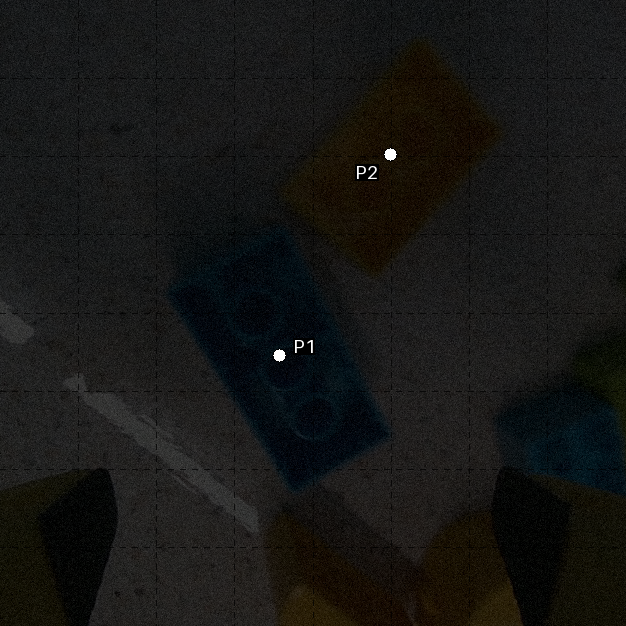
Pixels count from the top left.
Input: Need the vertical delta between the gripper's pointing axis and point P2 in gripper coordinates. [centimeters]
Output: up 5.1 cm
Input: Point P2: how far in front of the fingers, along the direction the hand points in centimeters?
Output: approx. 5.8 cm
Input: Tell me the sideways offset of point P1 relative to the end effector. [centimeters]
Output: left 0.7 cm
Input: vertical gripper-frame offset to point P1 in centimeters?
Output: up 0.4 cm
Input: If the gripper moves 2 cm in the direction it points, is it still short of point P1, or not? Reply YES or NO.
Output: YES
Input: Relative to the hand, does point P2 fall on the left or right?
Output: right
